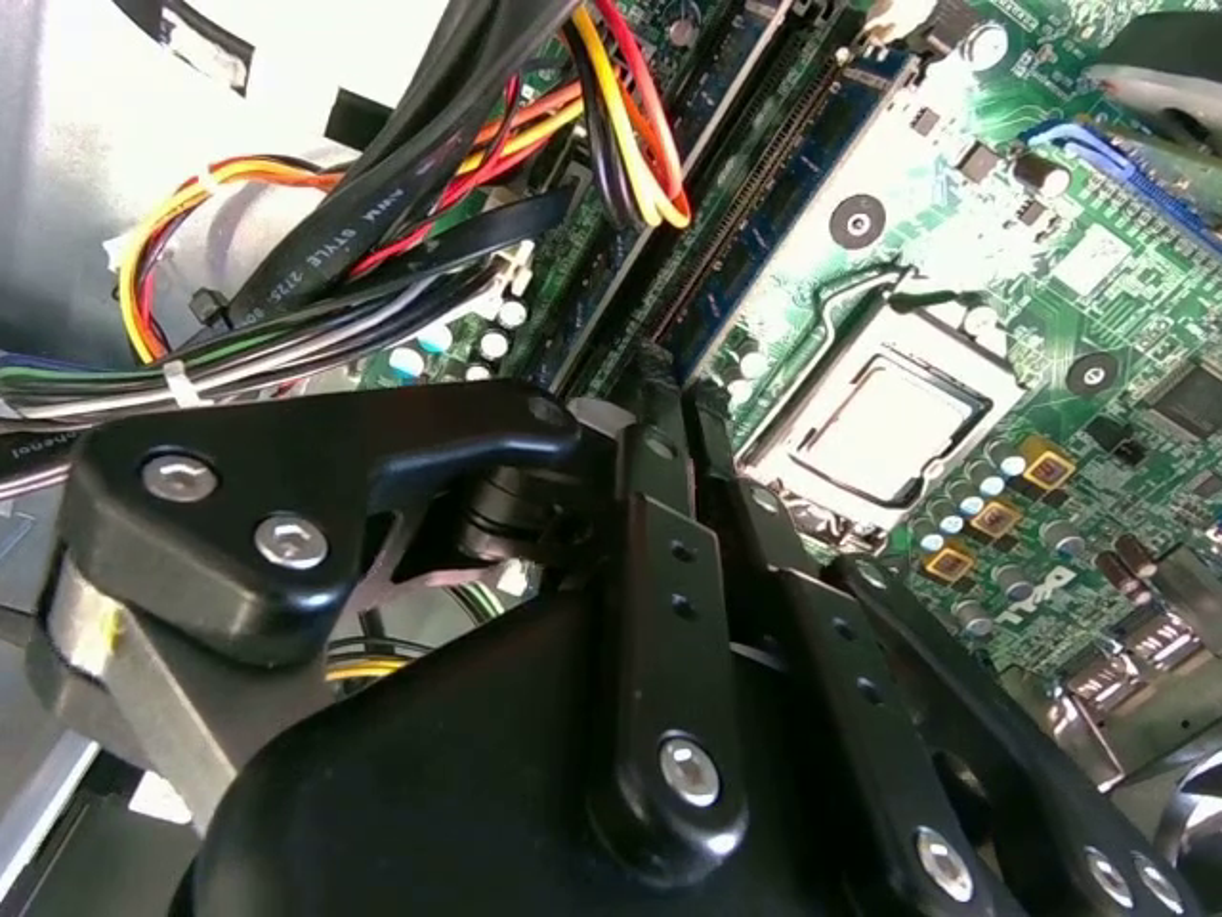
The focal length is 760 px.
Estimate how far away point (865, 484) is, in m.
0.195
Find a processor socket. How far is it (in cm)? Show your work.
Location: (884, 415)
Opposite edges: (800, 504), (962, 336)
Apparent size = √((962 − 800)² + (504 − 336)²) = 233 px
True size ≈ 5.6 cm
Depth = focal length × true size / apparent size = 760 × 5.6 / 233 = 18.3 cm
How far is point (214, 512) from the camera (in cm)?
6.9
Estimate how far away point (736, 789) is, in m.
0.066
